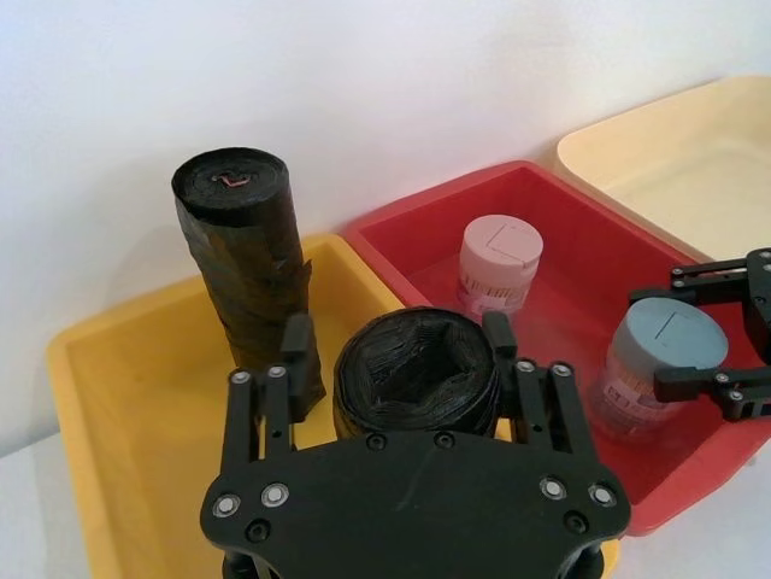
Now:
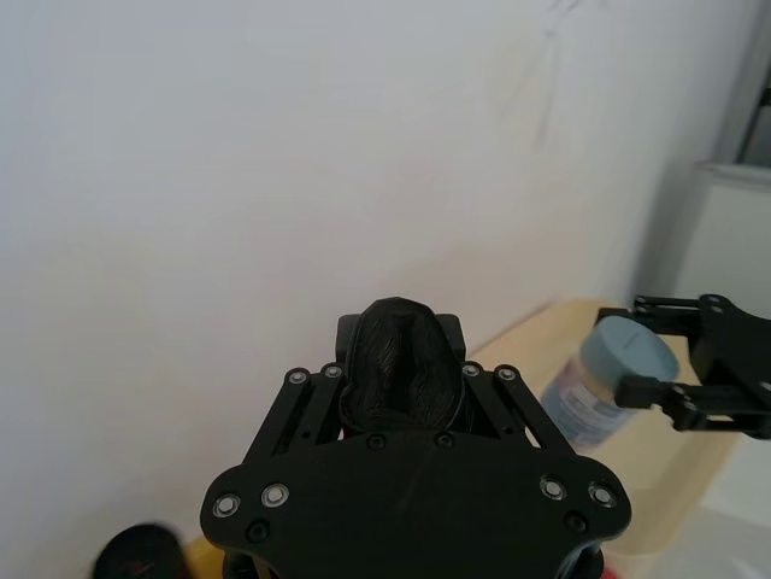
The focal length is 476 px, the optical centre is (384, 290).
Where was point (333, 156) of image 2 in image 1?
out of view
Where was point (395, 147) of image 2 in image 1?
out of view
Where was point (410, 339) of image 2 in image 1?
moved
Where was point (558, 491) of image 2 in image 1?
on the gripper
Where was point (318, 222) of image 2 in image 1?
out of view
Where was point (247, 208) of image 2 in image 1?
out of view
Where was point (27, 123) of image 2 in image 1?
out of view
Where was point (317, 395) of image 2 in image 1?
on the gripper
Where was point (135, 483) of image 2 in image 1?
[232, 111]
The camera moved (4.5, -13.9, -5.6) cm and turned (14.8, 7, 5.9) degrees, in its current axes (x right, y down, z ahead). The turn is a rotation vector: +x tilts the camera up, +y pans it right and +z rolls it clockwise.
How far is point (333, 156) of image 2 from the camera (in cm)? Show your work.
Same point in image 1: out of view, so can't triangulate
Depth by eye ≈ 33.5 cm
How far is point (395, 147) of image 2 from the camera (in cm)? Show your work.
Same point in image 1: out of view, so can't triangulate
Depth by eye ≈ 37.7 cm
